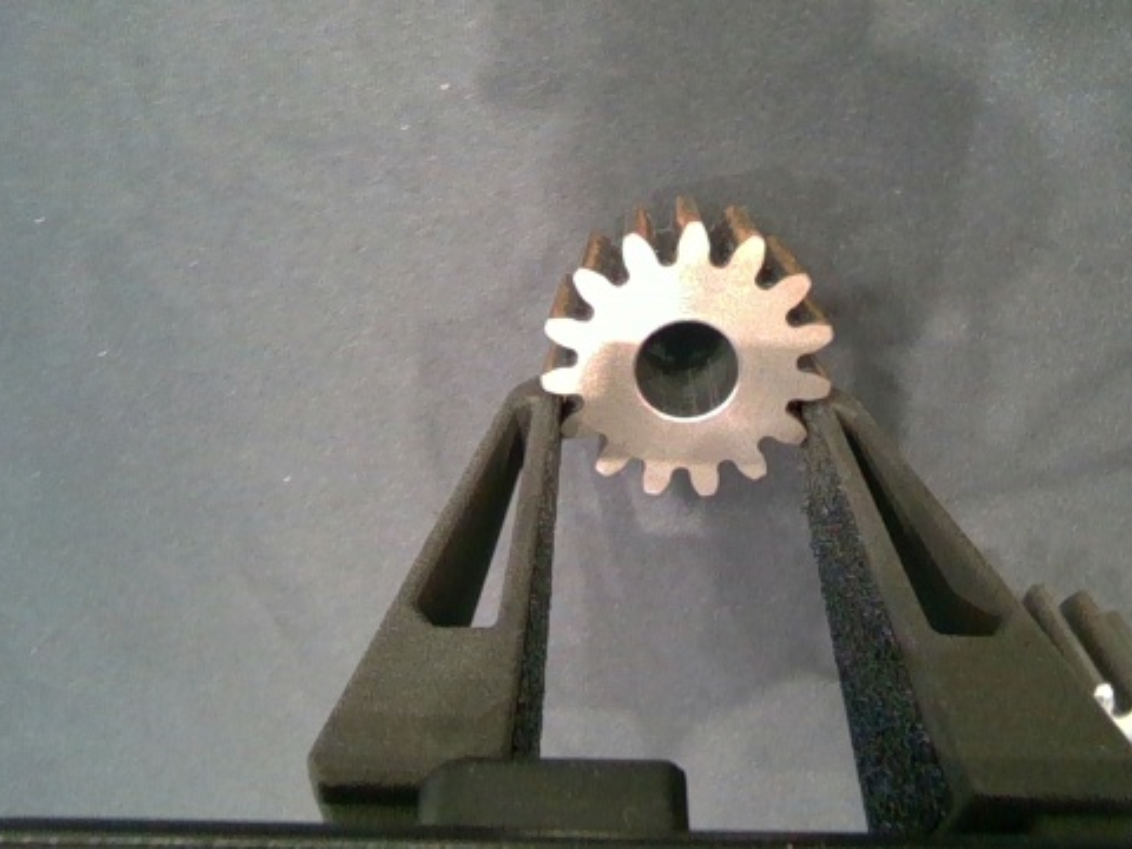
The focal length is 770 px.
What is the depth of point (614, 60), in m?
0.12
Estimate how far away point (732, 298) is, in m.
0.11
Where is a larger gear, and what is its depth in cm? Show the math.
Location: (715, 392)
Edges: (589, 435), (791, 258)
Apparent size = √((791 - 589)² + (435 - 258)²) = 269 px
Actual size ≈ 4.1 cm
Distance from the camera = focal length · actual size / apparent size = 770 · 4.1 / 269 = 11.7 cm
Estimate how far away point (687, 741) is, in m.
0.20
